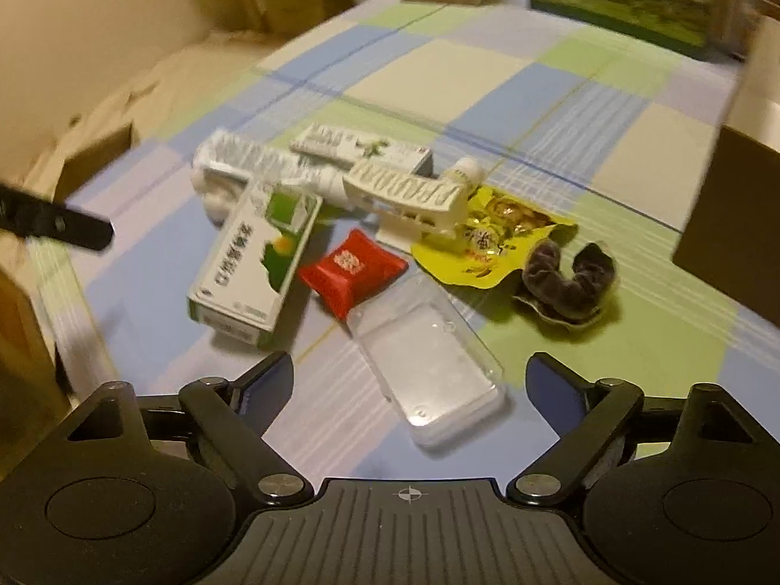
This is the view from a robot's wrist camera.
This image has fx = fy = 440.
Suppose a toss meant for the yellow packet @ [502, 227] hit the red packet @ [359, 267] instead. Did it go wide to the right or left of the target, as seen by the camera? left
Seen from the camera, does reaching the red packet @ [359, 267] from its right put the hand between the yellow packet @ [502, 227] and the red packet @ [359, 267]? yes
